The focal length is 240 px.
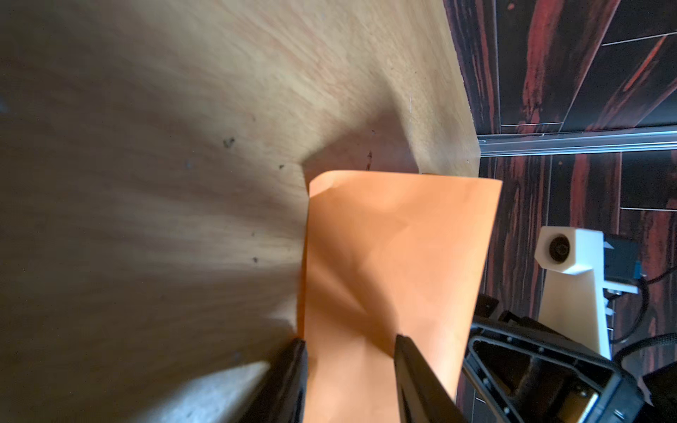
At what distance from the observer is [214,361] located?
2.69 inches

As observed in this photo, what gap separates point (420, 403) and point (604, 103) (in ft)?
1.910

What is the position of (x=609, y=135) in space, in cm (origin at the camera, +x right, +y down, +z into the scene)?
(53.1, -14.9, 47.8)

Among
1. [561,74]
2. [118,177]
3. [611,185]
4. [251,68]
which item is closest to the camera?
[118,177]

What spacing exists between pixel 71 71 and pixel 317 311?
8.9 cm

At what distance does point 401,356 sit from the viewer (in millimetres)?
88

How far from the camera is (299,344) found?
0.090 m

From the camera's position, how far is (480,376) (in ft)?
0.446

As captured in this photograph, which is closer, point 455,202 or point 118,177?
point 118,177

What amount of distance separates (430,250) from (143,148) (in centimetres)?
9.8

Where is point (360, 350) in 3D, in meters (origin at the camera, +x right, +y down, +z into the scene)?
(0.006, 0.052, 0.097)

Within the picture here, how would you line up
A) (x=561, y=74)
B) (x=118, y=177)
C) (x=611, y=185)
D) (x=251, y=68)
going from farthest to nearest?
(x=611, y=185) > (x=561, y=74) > (x=251, y=68) > (x=118, y=177)

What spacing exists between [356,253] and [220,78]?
0.232 ft

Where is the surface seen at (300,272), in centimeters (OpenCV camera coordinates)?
(-1.8, 2.2, 9.5)

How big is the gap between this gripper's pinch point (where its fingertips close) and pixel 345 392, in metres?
0.019

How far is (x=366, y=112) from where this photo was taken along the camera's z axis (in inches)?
5.01

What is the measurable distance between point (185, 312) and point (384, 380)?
7.8cm

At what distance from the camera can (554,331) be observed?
0.556ft

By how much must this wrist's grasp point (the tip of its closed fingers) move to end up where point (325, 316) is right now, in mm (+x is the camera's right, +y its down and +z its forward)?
(-9, -12, 1)

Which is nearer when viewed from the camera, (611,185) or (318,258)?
(318,258)

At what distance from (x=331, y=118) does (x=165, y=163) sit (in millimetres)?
66

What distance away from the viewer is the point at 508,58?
1.133 feet

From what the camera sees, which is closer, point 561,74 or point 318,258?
point 318,258

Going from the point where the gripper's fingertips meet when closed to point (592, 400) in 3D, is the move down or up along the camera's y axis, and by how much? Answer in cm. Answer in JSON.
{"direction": "down", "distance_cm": 4.5}

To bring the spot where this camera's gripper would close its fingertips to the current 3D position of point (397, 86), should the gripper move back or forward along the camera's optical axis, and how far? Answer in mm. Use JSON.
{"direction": "forward", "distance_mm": 62}

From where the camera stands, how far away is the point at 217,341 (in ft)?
0.225

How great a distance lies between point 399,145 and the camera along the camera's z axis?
167 millimetres
